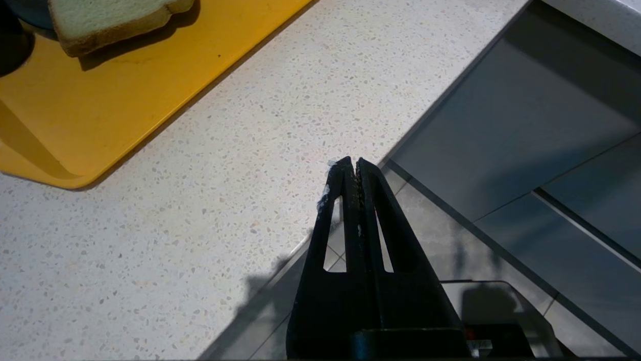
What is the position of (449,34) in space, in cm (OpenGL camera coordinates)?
(13.8, 15.5, -35.2)

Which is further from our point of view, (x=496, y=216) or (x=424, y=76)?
(x=496, y=216)

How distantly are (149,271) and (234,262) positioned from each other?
0.07m

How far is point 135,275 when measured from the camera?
0.856ft

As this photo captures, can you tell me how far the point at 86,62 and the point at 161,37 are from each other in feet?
0.25

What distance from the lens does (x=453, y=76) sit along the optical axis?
13.00 inches

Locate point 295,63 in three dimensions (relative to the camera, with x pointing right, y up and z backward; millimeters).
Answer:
(-25, 117, -331)

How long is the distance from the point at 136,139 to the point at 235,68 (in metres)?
0.11

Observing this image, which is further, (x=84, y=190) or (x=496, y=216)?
(x=496, y=216)

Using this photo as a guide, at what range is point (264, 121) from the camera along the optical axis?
0.31m

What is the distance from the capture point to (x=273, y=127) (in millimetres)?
305

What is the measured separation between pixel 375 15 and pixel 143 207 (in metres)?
0.30

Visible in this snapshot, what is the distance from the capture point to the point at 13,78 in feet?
1.07

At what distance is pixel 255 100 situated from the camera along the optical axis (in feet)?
1.03

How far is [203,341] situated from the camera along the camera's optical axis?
243 mm

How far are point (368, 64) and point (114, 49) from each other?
0.26 metres

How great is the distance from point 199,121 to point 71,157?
11.9 centimetres

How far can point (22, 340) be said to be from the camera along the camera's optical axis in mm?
247

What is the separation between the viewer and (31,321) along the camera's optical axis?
0.25m

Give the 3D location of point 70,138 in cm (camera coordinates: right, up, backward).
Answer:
(-22.9, 3.9, -30.3)

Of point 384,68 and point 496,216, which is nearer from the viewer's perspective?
point 384,68
